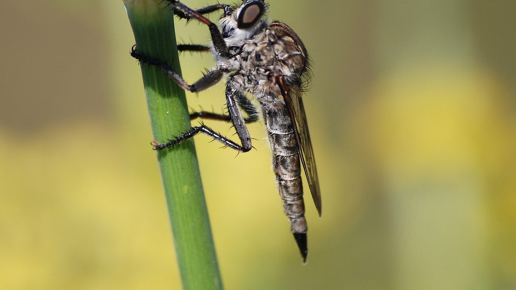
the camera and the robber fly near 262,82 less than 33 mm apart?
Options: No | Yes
No
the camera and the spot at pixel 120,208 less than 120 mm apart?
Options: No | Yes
Yes
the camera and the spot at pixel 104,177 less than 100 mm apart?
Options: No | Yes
Yes
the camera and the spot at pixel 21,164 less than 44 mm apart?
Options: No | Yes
No
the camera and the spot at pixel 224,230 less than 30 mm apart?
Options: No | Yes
No
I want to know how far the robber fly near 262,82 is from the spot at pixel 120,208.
19 mm
